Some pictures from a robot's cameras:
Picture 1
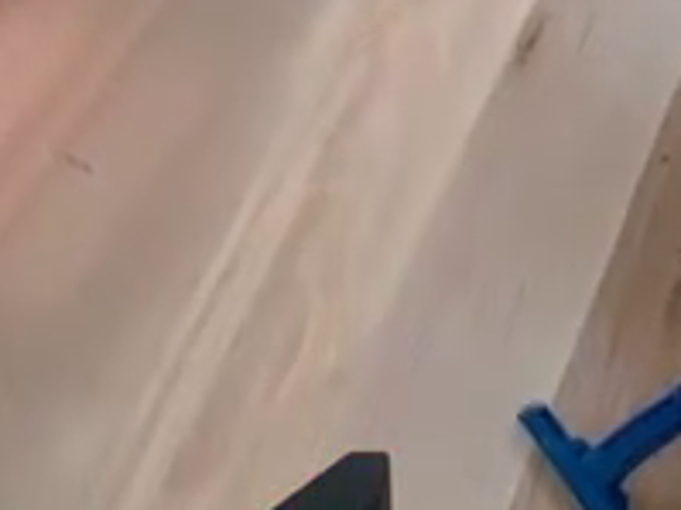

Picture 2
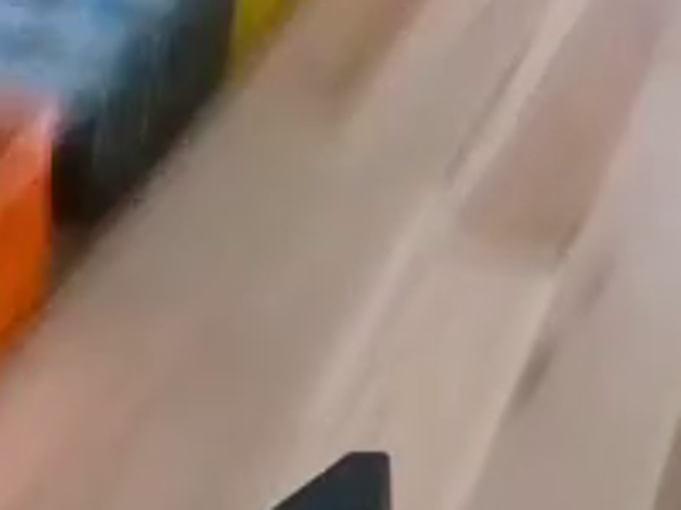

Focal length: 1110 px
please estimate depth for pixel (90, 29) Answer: approximately 36.0 cm
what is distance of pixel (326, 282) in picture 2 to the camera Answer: approximately 32.8 cm
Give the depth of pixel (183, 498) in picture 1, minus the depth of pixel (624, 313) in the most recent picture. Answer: -7.1 cm
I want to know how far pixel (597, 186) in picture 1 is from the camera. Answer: approximately 27.2 cm
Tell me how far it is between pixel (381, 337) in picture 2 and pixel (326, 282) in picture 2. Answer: approximately 2.8 cm
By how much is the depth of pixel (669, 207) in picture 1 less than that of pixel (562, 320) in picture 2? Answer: 4.2 cm
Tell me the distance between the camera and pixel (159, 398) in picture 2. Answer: approximately 30.1 cm
